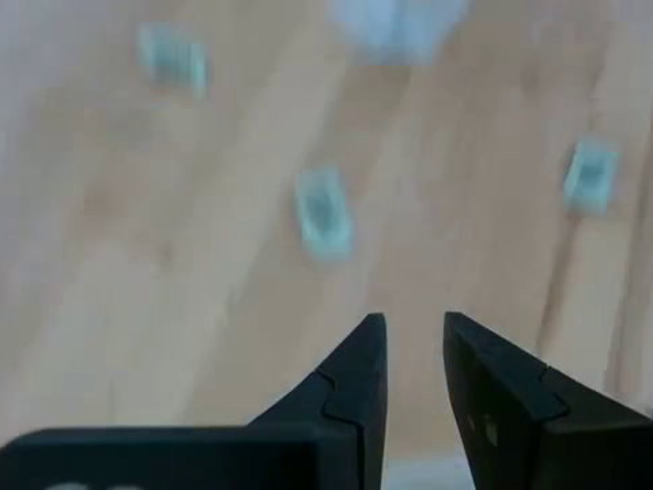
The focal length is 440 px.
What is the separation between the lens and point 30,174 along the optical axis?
30.3 centimetres

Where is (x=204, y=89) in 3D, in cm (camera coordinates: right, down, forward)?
(-8.6, -11.1, 32.6)

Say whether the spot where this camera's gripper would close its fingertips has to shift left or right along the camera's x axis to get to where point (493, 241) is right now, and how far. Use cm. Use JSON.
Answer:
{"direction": "right", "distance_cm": 9.1}

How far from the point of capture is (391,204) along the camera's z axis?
0.969 ft

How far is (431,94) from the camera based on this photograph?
1.066 ft

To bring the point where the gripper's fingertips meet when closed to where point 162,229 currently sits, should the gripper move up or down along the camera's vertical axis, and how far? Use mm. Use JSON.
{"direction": "up", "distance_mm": 30}

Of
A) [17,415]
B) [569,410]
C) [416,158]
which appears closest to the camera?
[569,410]

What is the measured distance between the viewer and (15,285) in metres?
0.278

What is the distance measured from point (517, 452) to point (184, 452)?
49mm

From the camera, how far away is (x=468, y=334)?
88 mm

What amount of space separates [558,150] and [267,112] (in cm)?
21.4

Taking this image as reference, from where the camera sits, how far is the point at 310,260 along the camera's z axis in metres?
0.283

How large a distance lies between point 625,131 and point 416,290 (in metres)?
0.211

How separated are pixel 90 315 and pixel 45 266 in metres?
0.043

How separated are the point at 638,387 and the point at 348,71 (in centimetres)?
29.3

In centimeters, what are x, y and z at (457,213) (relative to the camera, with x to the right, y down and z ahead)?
(9.0, -2.2, 29.3)

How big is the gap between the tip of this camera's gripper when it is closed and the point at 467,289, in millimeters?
182

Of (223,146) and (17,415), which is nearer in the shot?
(17,415)

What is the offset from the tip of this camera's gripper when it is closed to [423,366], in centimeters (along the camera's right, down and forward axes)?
(3.8, 5.3, 15.3)

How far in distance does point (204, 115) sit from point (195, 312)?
0.139 meters

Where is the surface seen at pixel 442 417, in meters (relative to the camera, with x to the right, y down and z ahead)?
(0.068, 0.101, 0.251)

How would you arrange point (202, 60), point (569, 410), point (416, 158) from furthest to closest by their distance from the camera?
point (202, 60) > point (416, 158) > point (569, 410)

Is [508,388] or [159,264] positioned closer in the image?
[508,388]

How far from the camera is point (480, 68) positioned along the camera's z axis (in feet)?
1.092

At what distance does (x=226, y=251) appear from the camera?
28.5 centimetres

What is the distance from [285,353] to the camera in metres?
0.264

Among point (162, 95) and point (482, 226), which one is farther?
point (162, 95)
